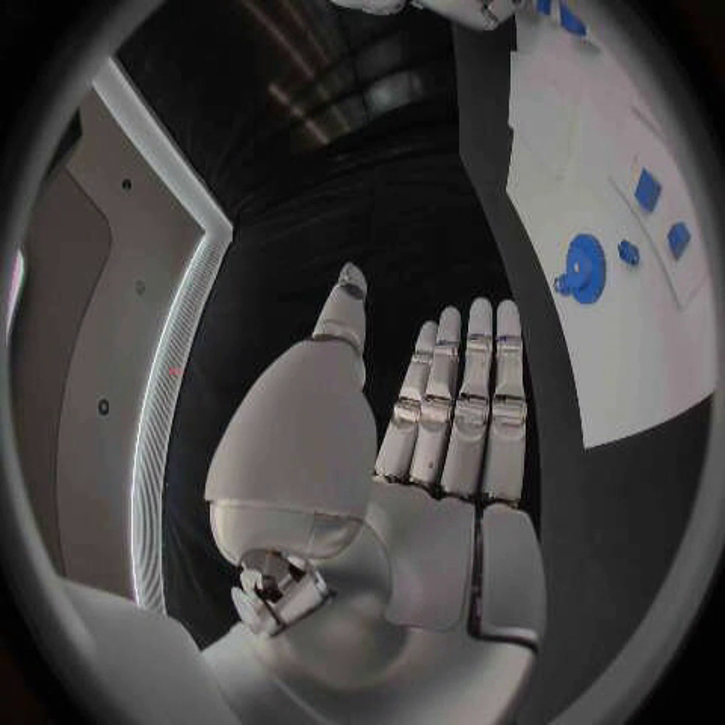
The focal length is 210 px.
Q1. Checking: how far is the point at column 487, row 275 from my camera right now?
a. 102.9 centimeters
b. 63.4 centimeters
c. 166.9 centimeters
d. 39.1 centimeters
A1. b

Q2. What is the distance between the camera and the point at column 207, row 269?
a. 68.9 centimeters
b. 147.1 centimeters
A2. b

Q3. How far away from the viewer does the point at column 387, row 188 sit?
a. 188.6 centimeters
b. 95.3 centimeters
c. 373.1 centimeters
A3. b

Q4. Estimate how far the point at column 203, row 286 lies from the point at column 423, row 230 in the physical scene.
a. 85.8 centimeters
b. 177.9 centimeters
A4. b

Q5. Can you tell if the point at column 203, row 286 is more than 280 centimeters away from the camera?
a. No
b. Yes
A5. a

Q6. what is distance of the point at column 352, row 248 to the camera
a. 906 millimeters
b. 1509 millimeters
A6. a

